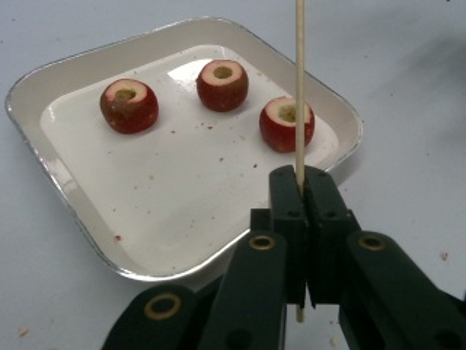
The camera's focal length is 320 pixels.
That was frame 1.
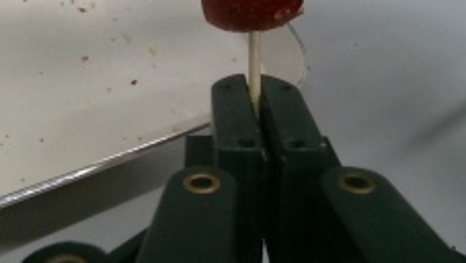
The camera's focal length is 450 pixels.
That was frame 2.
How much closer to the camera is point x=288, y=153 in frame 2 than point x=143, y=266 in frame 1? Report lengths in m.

0.06 metres

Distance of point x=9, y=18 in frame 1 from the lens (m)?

0.24 metres

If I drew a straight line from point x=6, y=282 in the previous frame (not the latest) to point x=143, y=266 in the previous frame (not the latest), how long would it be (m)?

0.05 metres

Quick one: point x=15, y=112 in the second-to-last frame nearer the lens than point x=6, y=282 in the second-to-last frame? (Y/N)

N

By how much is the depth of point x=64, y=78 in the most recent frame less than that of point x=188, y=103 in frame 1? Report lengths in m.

0.06 metres

